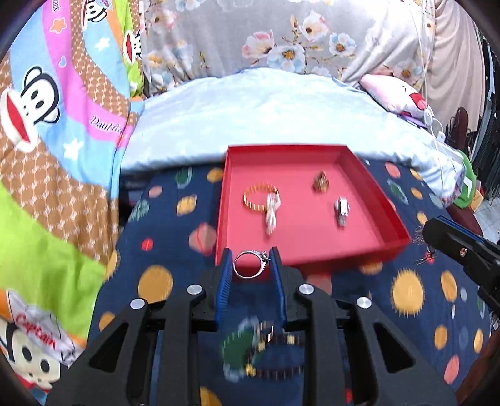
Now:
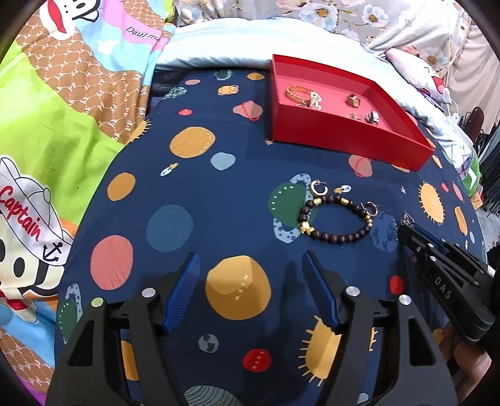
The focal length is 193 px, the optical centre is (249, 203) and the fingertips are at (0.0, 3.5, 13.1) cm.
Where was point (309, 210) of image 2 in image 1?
[253, 354]
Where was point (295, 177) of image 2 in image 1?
[243, 322]
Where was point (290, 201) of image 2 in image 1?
[237, 347]
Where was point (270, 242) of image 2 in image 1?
[221, 380]
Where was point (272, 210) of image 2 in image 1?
[223, 355]
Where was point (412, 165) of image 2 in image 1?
[386, 257]
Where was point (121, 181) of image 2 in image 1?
[106, 317]
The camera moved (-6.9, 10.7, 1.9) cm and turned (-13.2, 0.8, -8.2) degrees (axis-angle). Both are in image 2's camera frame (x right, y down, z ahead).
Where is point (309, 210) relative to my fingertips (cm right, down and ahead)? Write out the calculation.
Match in image 1: (253, 354)
Lens distortion: too large to triangulate
Depth ≈ 16.2 cm
Right of the camera ≈ 5.2 cm
Down from the camera ≈ 0.6 cm
From the fingertips = (right, down, depth) - fingertips = (5.2, 0.6, 16.2) - (0.0, 3.5, 13.1) = (5.2, -2.9, 3.1) cm
Would closing now pinch that exact spot? no
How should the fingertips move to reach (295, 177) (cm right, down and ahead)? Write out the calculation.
Match in image 1: (243, 322)
Lens distortion: too large to triangulate
Depth ≈ 18.2 cm
Right of the camera = (x - centre x) · depth / focal length = (295 - 249) · 18.2 / 193 = 4.3 cm
Down from the camera = (y - centre y) · depth / focal length = (177 - 203) · 18.2 / 193 = -2.5 cm
From the fingertips = (right, down, depth) - fingertips = (4.3, -2.5, 18.2) - (0.0, 3.5, 13.1) = (4.3, -6.0, 5.1) cm
Would closing now pinch that exact spot? no
